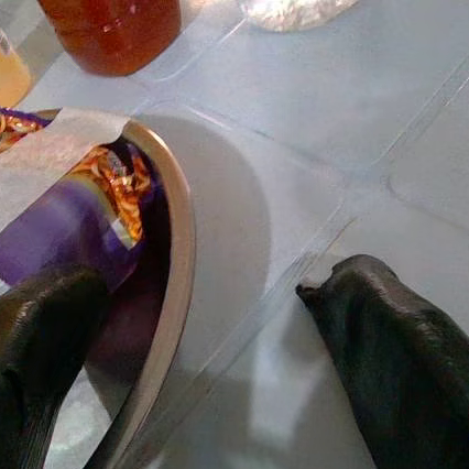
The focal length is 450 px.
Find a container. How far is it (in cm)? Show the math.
Location: (113, 37)
Opposite edges: (58, 37), (175, 37)
Apparent size = 175 - 58 = 117 px
Real size ≈ 5.2 cm
Distance from the camera = focal length * real size / apparent size = 450 * 5.2 / 117 = 20.0 cm
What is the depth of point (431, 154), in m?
0.118
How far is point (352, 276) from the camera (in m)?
0.084
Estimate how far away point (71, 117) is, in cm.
13.5
